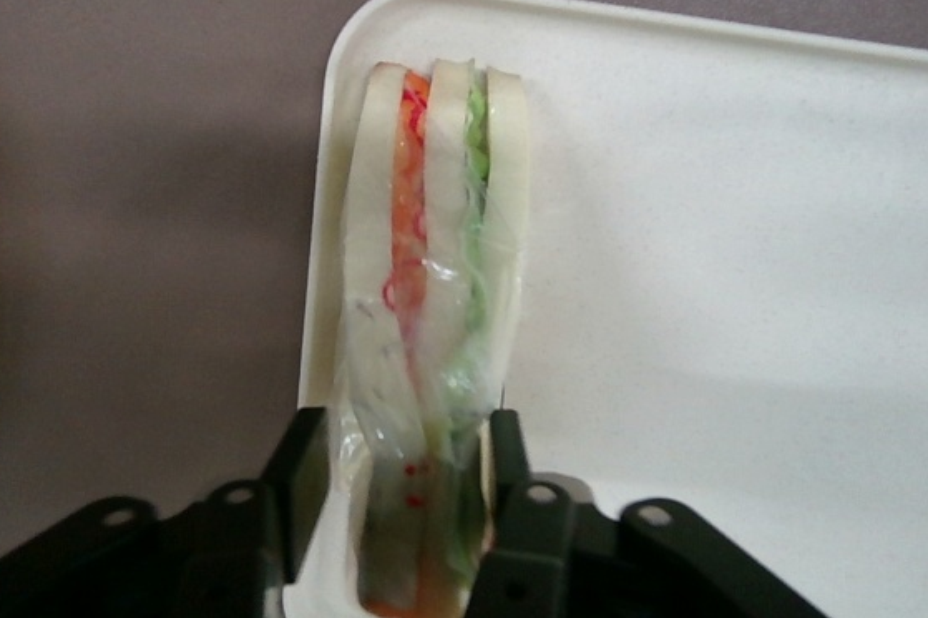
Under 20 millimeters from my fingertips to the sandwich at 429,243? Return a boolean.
False
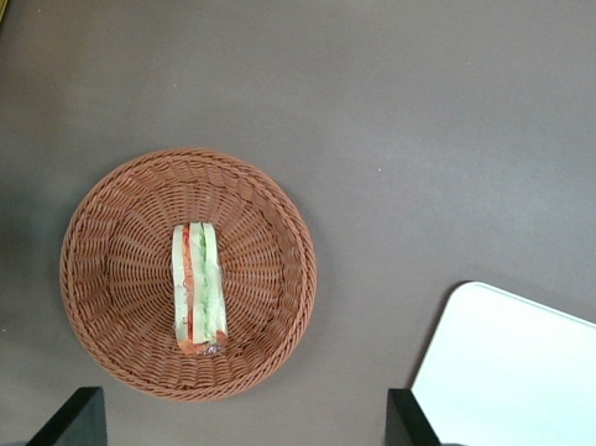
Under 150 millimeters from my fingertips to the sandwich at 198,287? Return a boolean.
False
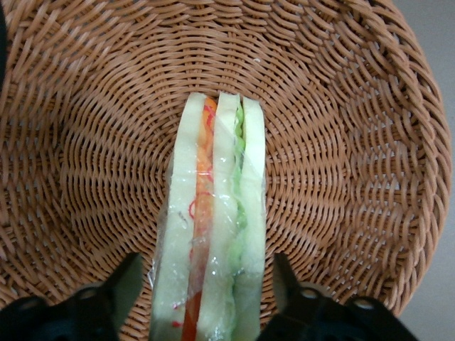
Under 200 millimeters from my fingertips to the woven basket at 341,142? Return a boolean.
True
